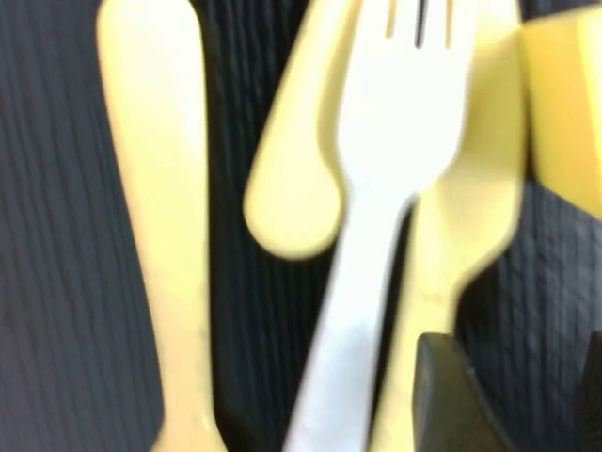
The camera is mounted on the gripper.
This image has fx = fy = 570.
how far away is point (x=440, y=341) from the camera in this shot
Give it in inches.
4.2

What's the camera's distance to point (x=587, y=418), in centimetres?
11.1

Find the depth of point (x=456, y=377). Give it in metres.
0.091

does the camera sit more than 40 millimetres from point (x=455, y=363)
yes

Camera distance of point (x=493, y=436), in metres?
0.075

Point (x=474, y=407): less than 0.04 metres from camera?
no

